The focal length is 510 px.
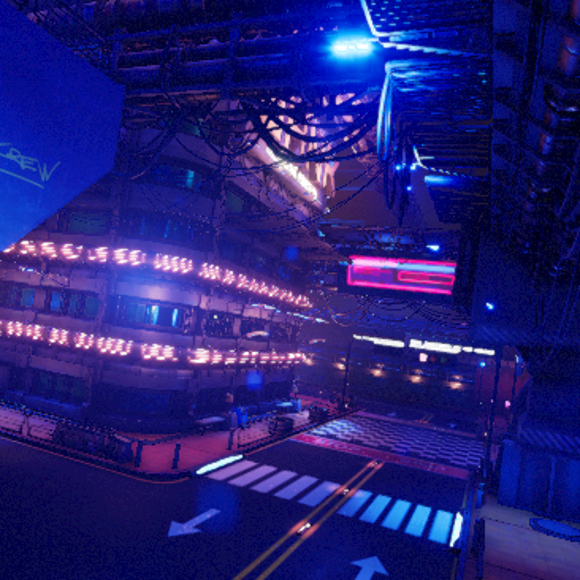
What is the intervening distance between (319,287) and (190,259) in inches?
940

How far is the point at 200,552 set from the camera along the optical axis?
551 inches

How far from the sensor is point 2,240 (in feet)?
43.0

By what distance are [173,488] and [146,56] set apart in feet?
54.5

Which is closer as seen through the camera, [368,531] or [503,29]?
[503,29]

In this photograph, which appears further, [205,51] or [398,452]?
[398,452]

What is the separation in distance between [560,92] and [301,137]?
9.02 metres

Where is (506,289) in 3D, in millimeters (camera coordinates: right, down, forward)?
(9921, 17, 23699)

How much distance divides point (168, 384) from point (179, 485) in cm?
820

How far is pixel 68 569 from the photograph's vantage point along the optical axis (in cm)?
1201

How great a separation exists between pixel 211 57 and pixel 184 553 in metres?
16.6

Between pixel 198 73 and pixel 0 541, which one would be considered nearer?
pixel 0 541

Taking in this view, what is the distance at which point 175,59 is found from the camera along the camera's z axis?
18241mm

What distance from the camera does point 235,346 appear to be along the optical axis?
32730 mm

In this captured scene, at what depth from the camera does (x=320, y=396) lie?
55.8 m

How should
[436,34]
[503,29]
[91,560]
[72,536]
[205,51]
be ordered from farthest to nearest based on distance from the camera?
[205,51], [72,536], [91,560], [436,34], [503,29]

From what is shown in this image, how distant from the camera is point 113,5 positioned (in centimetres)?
1959

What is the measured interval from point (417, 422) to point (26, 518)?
38149 millimetres

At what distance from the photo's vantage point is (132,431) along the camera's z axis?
25963mm

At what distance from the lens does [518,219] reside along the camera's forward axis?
1832cm

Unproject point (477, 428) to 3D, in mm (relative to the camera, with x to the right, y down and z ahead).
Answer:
(17797, 13311, 48416)

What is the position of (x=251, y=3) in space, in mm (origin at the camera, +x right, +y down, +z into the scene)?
(-1349, -9618, 17454)

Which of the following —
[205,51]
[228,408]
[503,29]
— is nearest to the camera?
[503,29]
